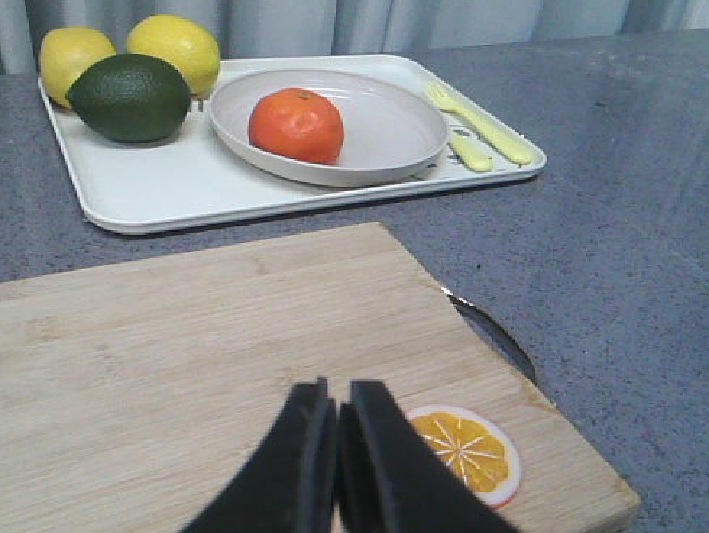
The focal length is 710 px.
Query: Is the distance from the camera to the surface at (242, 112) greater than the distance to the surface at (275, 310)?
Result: yep
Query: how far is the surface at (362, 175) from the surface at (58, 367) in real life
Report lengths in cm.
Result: 25.7 centimetres
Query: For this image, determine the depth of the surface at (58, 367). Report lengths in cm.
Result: 33.1 centimetres
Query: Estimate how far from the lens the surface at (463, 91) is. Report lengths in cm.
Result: 74.8 centimetres
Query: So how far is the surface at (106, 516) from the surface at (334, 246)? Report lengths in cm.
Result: 21.9 centimetres
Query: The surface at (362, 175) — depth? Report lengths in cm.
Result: 51.2 centimetres
